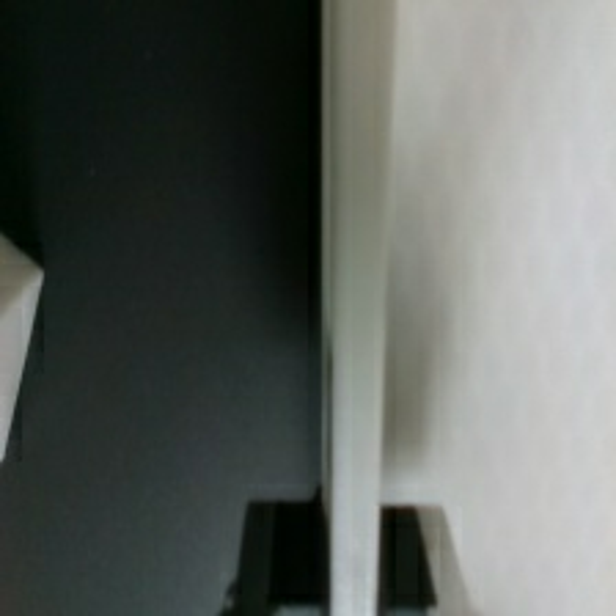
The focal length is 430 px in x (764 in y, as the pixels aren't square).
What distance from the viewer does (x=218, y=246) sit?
90 millimetres

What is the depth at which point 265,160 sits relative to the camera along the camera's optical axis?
3.39 inches

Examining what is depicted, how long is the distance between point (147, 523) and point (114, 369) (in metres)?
0.024

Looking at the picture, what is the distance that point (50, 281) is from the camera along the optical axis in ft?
0.302

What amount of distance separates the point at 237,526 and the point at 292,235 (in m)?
0.044

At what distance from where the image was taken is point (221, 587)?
0.356ft

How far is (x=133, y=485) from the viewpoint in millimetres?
102

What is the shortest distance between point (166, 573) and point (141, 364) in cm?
3.2

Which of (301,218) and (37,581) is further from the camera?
(37,581)

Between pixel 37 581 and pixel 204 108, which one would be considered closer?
pixel 204 108

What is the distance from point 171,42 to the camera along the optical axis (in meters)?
0.081

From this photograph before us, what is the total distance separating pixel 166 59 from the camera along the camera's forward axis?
0.082 m

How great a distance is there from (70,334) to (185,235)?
0.096ft

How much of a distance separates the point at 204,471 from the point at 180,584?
20 mm

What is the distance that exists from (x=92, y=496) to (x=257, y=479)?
0.039 meters

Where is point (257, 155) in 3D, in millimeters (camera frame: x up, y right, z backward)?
(16, -11, -86)

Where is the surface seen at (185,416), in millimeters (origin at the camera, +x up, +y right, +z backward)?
(-14, -29, -98)

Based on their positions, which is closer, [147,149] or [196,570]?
[147,149]

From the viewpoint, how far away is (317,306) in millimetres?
93

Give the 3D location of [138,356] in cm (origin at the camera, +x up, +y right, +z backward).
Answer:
(-0.7, -3.8, -9.5)

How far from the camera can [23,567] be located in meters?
0.108
